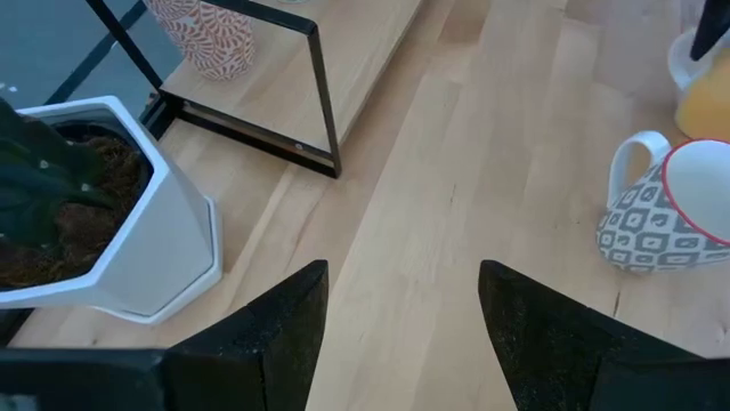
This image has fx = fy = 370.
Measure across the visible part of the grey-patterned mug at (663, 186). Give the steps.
Real span: about 10.7 cm
Endpoints: (663, 136), (663, 271)
Apparent span = 271 - 136 = 135 px
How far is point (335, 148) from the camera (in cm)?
33.3
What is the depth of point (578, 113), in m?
0.411
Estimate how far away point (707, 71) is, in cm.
35.5
